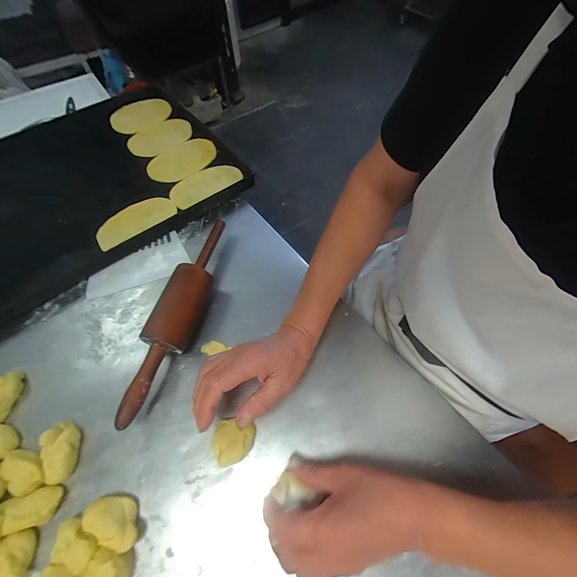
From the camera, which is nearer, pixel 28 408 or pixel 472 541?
pixel 472 541

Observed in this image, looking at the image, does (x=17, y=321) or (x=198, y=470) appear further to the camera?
(x=17, y=321)

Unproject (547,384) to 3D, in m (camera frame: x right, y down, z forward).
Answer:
(0.210, 0.078, 0.221)

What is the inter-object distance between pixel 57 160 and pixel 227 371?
0.556 metres

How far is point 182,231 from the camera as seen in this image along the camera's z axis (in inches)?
19.16

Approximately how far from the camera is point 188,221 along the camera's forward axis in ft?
1.611

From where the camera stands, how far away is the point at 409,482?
25.2 cm

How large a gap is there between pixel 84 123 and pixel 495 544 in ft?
2.839

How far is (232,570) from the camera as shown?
276mm

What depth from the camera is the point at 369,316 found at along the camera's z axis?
0.497 m

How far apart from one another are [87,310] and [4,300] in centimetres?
13.2

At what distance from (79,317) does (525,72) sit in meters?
0.549

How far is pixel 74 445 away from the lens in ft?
1.056

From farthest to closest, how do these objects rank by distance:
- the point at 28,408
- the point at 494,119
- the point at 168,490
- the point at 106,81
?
the point at 106,81 > the point at 28,408 > the point at 168,490 > the point at 494,119

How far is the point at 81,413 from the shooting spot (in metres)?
0.347

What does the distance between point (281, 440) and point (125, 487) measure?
0.604ft

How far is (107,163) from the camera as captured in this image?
54.0 cm

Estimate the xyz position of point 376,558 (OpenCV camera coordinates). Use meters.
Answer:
(0.074, 0.230, 0.232)

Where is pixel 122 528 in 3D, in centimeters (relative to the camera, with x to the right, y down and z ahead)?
(-16.9, 24.4, 27.8)

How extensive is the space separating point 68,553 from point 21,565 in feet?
0.165

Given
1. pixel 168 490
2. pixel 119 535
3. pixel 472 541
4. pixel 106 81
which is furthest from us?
pixel 106 81

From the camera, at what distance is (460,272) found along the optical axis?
0.248 meters

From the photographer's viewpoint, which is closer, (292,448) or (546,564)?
(546,564)
